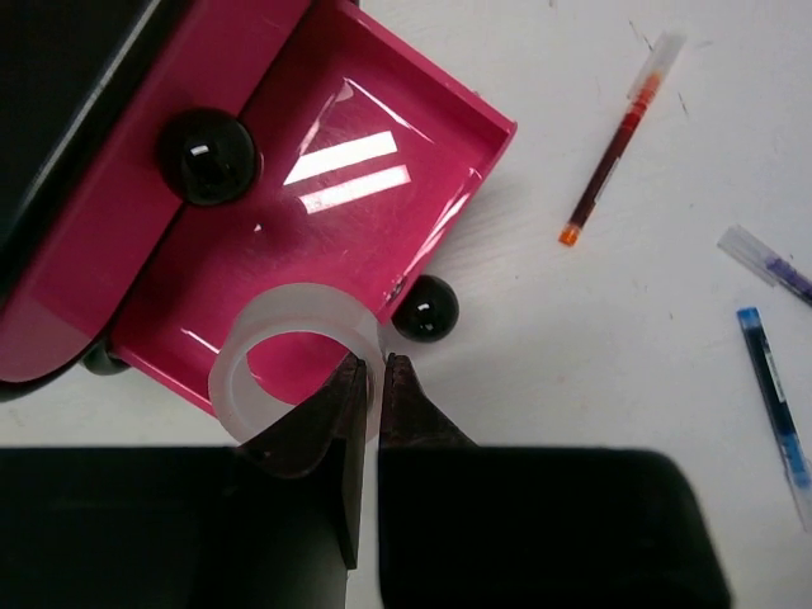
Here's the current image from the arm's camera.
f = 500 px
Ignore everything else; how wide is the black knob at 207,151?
1.1 inches

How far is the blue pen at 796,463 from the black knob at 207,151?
14.3 inches

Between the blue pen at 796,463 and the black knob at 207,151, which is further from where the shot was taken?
The blue pen

